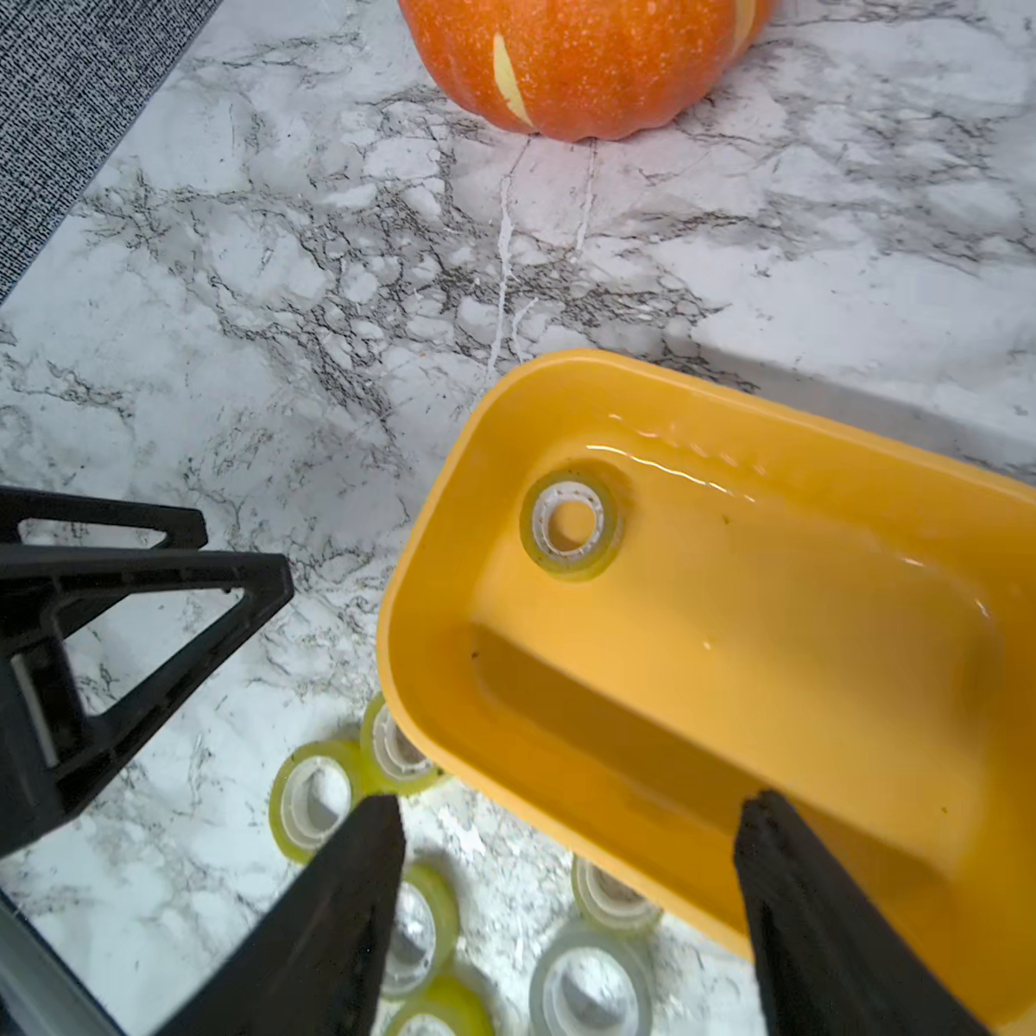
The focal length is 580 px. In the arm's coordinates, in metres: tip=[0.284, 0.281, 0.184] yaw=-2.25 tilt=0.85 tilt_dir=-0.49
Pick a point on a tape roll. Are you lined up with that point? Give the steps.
Tape roll: at (594, 987)
Spot straight below the gripper: (658, 781)
Error right in the picture ≈ -0.028 m
Error up in the picture ≈ -0.073 m
Picture right, in the arm's axes = (cos(yaw), sin(yaw)) = (cos(-2.25), sin(-2.25)) = (-0.628, -0.778)
Picture up, in the arm's axes = (-sin(yaw), cos(yaw)) = (0.778, -0.628)
Move = error right * picture right + error up * picture up = -0.028 * (-0.628, -0.778) + (-0.073) * (0.778, -0.628) = (-0.039, 0.068) m
Target = tip + move = (0.284, 0.281) + (-0.039, 0.068) = (0.245, 0.349) m
Length of the move = sqrt((-0.039)^2 + 0.068^2) = 0.078 m
Lined up (within 0.02 m)? 0.078 >= 0.02, so no
